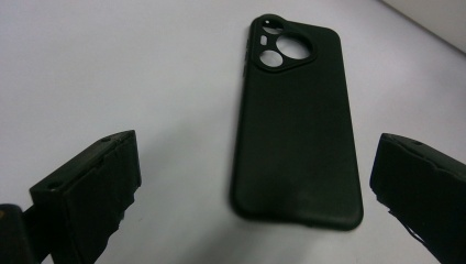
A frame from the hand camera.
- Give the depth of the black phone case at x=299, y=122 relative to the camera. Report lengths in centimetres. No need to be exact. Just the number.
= 16
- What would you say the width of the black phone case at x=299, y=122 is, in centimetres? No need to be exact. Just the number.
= 8
